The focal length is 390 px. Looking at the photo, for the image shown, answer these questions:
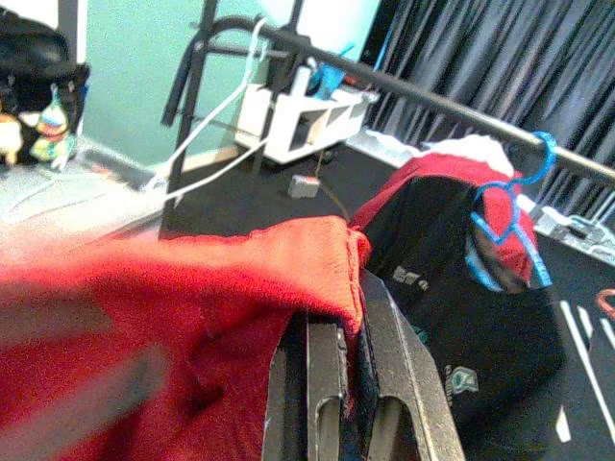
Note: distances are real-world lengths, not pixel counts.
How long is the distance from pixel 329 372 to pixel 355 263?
0.090 ft

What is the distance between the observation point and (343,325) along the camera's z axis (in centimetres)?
7.6

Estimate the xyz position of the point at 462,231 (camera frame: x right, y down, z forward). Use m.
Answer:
(0.193, 0.006, 0.487)

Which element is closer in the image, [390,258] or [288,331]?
[288,331]

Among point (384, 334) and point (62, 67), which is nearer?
point (384, 334)

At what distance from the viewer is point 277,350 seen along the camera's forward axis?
0.07 metres

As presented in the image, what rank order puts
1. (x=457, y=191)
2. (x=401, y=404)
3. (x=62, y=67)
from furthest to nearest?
(x=62, y=67) > (x=457, y=191) > (x=401, y=404)

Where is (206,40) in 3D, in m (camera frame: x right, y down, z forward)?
(-0.177, -0.323, 0.678)

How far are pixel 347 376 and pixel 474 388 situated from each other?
428 mm

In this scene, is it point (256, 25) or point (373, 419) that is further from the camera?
point (256, 25)

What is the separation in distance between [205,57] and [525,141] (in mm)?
540

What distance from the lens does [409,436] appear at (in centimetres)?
6.2

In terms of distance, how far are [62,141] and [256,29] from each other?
0.74 metres

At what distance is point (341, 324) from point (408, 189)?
1.595ft

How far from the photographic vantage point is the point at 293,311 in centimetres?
7.7

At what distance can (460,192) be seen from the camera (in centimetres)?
49.3

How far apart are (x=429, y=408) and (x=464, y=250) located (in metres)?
0.45

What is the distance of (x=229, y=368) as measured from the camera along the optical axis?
0.11 m

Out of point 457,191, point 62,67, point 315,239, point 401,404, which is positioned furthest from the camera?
point 62,67

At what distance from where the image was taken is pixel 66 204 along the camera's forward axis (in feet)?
3.31

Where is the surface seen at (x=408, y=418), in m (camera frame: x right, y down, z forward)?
(0.016, 0.031, 0.063)

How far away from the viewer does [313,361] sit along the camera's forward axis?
0.07 m

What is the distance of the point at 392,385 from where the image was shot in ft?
0.22
